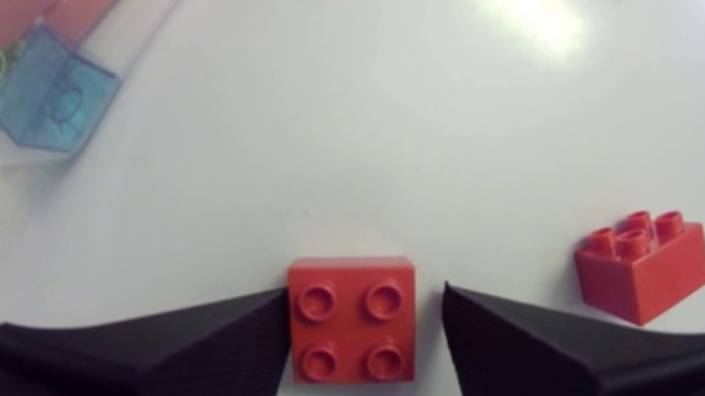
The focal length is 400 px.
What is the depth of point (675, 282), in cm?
8.7
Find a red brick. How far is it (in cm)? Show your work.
Location: (352, 320)
Opposite edges: (290, 320), (414, 320)
Apparent size = 414 - 290 = 124 px
True size: about 3.0 cm
Distance = focal length * true size / apparent size = 400 * 3.0 / 124 = 9.7 cm
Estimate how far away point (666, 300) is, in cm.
8.7
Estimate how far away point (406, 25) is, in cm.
11.9
